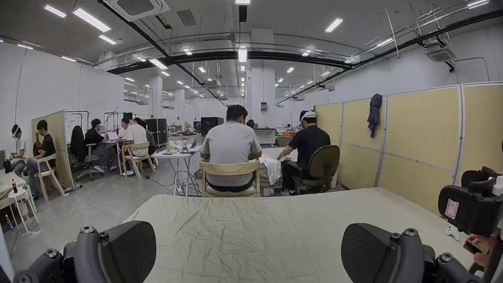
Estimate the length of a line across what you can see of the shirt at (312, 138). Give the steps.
Real size ~ 41.6 cm
Opposite edges: (297, 156), (321, 129)
Size in the image = sqrt((321 - 297)**2 + (156 - 129)**2) = 36 px
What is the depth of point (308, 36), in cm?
653.0
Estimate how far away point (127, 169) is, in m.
2.854
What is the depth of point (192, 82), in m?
7.434
